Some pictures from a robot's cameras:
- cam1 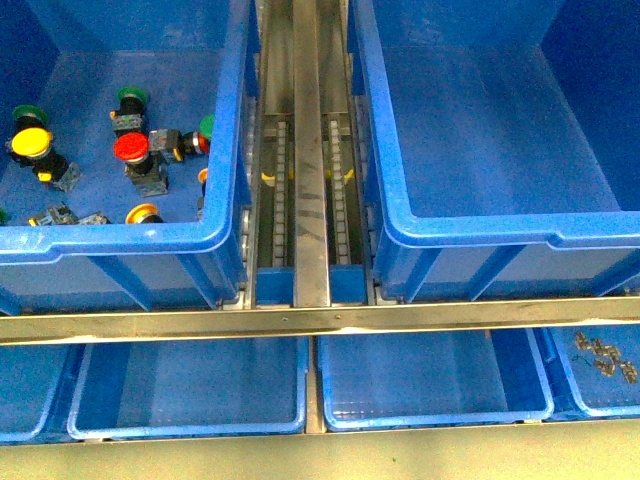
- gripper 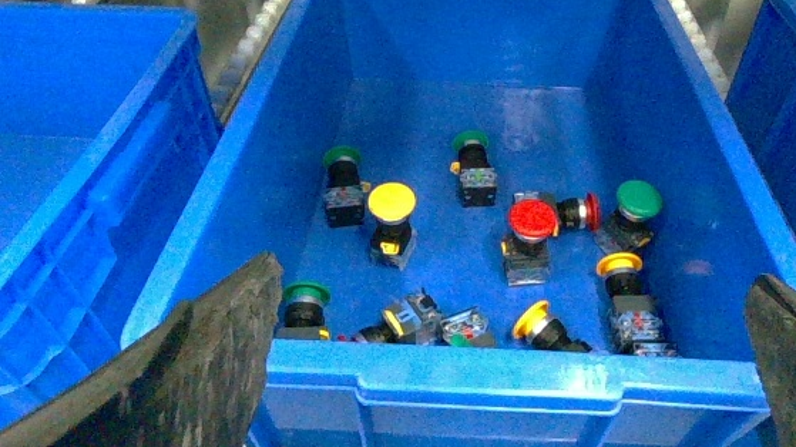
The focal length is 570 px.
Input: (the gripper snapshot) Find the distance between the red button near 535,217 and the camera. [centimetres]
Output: 46.6
